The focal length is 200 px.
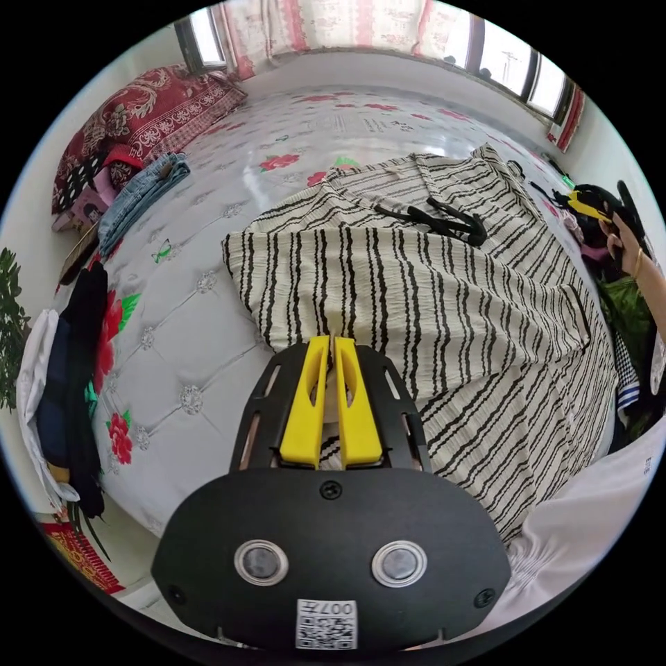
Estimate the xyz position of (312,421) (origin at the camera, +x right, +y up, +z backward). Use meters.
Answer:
(-0.009, -0.033, -0.071)

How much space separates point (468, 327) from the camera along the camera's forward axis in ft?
0.510

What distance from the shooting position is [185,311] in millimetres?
193

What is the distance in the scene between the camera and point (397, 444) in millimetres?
63

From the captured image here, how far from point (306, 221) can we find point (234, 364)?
7.15 inches

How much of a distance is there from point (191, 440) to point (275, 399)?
0.167 metres

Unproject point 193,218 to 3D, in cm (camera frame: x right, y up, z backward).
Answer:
(-24.2, 20.4, -24.4)

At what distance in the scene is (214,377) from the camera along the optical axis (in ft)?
0.563

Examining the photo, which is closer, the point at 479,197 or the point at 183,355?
the point at 183,355

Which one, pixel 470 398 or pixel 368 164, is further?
pixel 368 164

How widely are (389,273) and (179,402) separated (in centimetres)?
25.5

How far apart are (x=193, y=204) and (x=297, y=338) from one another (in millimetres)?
360

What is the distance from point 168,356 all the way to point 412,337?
26.2cm

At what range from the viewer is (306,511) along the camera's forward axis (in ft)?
0.130

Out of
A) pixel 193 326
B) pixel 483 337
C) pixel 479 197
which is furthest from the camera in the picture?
pixel 479 197

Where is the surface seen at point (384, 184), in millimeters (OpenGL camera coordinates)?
(77, 238, -242)

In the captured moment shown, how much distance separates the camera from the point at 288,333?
0.169 m

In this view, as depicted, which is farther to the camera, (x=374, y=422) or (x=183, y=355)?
(x=183, y=355)

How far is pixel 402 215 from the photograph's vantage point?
0.691ft

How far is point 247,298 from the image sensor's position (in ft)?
0.592

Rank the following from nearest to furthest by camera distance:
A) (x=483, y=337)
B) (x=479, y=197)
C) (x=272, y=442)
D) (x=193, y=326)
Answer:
1. (x=272, y=442)
2. (x=483, y=337)
3. (x=193, y=326)
4. (x=479, y=197)

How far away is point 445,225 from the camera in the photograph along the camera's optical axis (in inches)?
7.51

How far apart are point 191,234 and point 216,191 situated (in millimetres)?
119
